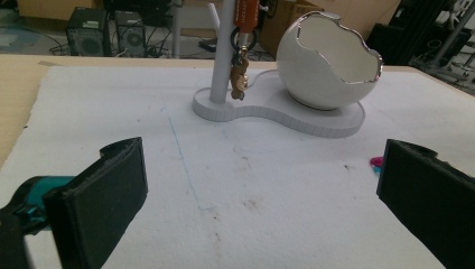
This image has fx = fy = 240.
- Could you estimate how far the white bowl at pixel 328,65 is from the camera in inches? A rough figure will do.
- 11 inches
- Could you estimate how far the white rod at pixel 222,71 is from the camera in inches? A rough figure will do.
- 11 inches
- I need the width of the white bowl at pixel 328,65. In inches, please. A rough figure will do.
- 5 inches
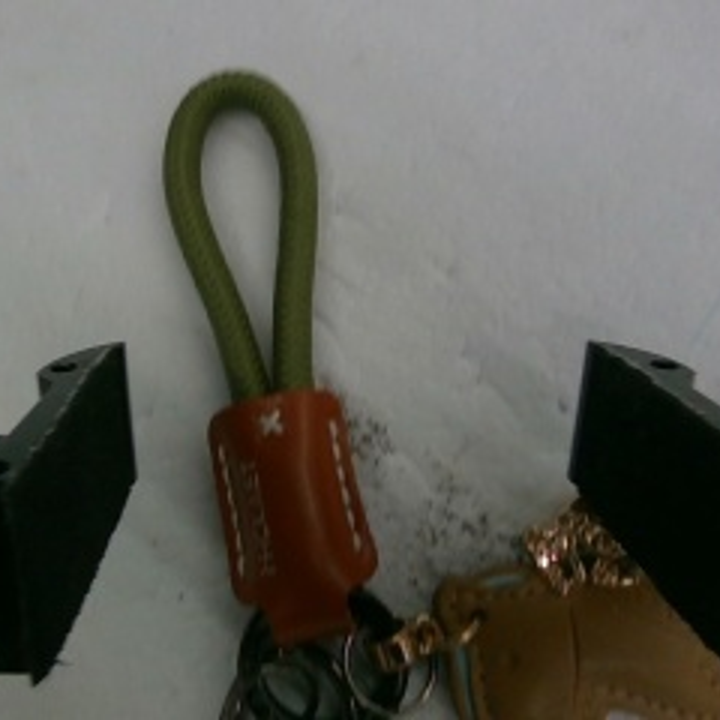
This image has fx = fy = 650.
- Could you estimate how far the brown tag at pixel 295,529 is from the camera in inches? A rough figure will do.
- 4 inches
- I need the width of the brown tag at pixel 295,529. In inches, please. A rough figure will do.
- 1 inch
